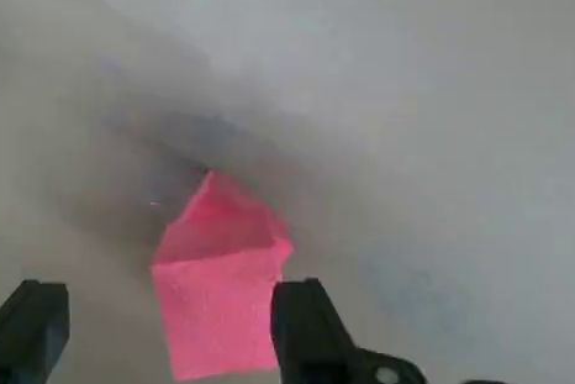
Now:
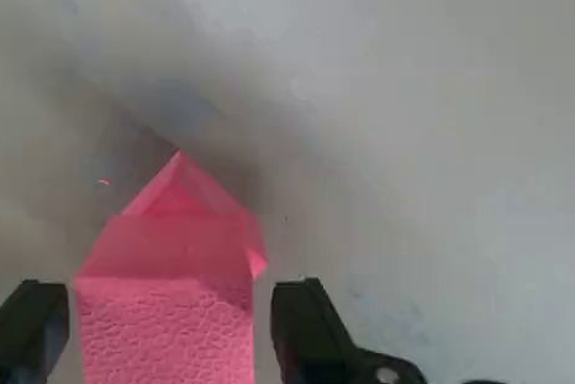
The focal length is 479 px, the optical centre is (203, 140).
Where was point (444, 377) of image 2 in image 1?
[468, 337]
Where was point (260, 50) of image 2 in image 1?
[267, 82]
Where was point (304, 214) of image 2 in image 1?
[323, 210]
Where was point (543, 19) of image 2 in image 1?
[493, 24]
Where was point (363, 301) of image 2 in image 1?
[385, 278]
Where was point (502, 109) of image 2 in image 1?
[474, 101]
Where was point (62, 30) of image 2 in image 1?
[108, 89]
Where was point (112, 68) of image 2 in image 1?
[152, 113]
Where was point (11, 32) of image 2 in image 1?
[70, 96]
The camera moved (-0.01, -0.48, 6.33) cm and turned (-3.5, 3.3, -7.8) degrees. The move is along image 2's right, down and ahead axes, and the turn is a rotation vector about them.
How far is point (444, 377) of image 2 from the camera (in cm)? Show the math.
Match in image 1: (468, 337)
Lens distortion: small
With the camera's turn undone = (468, 337) rotated by (3.5, -3.3, 7.8) degrees = (402, 329)
Shift in y = 329 − 377 = -48 px
Pixels from centre = 329 − 140 = 189 px
Depth = (focal length × move down − pixels from centre × move ahead) / shift = (479 × (-0.48) − 189 × 6.33) / (-48) = (-229.92 − 1196.37) / (-48) = -1426.29 / (-48) = 29.7 cm
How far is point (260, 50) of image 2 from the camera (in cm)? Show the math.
Match in image 1: (267, 82)
Lens distortion: small
With the camera's turn undone = (267, 82) rotated by (3.5, -3.3, 7.8) degrees = (249, 60)
Shift in x = 249 − 260 = -11 px
Pixels from centre = 249 − 203 = 46 px
Depth = (focal length × move right − pixels from centre × move ahead) / shift = (479 × (-0.01) − 46 × 6.33) / (-11) = (-4.79 − 291.18) / (-11) = -295.97 / (-11) = 26.9 cm
